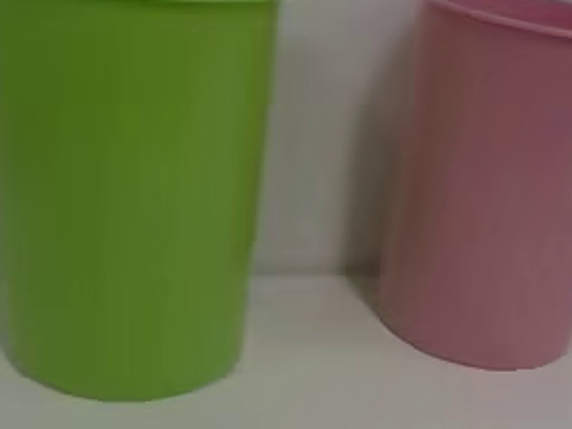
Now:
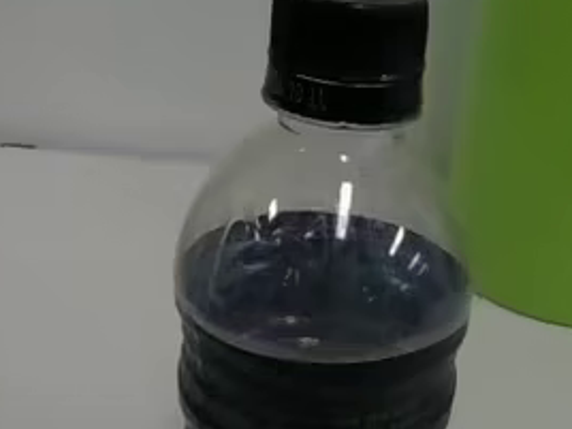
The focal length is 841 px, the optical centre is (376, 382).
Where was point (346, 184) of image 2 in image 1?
out of view
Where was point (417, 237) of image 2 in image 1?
out of view
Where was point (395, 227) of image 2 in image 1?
out of view
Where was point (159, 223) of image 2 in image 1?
out of view
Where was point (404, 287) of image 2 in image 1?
out of view
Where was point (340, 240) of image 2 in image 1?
out of view
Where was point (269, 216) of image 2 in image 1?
out of view
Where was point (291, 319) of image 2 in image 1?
out of view
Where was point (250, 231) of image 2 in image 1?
out of view
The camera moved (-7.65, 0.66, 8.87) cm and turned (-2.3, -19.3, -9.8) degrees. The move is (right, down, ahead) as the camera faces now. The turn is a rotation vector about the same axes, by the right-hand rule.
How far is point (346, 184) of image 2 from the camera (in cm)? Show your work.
Match in image 1: out of view, so can't triangulate
Depth ≈ 16.7 cm
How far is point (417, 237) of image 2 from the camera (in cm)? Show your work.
Match in image 1: out of view, so can't triangulate
Depth ≈ 17.5 cm
